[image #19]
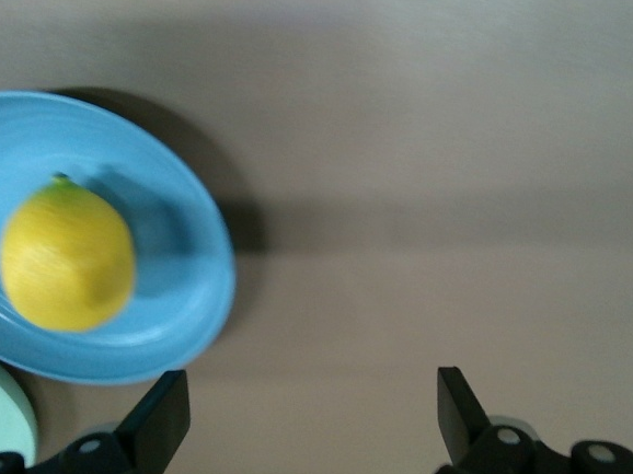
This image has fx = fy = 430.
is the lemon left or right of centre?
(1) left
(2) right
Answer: (1)
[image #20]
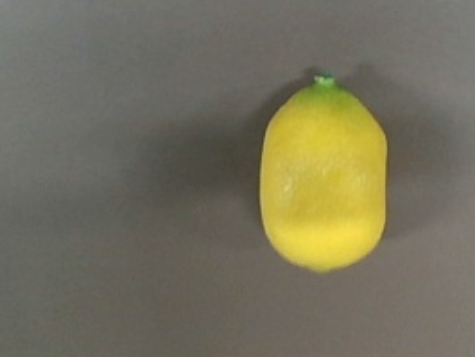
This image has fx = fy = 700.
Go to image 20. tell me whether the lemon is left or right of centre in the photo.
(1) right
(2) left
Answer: (1)
